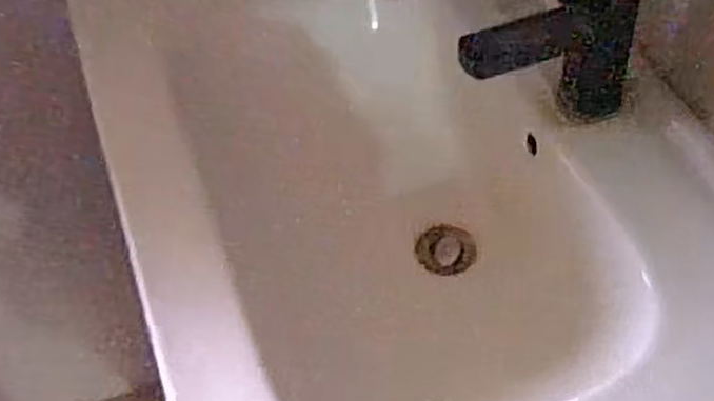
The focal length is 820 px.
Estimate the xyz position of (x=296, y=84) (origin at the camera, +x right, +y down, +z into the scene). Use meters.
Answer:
(-0.064, -0.129, 0.930)

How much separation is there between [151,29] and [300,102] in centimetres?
16.8

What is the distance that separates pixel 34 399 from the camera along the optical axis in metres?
1.270

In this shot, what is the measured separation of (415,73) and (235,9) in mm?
206

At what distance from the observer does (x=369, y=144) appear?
912 mm

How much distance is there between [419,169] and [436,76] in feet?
0.343

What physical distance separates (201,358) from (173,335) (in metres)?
0.027

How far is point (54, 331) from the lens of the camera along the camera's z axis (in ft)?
4.170

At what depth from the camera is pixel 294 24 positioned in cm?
92.6

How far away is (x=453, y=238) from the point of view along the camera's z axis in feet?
2.721

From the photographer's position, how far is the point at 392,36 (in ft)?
2.991

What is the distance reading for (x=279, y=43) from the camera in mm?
928

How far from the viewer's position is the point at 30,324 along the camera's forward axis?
1.261 m

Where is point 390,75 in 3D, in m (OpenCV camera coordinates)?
(0.038, -0.139, 0.910)

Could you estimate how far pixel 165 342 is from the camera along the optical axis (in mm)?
600

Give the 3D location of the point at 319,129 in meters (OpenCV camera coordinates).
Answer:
(-0.038, -0.079, 0.925)

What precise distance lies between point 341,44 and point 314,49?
0.101 feet

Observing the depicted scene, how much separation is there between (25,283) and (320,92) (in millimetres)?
573
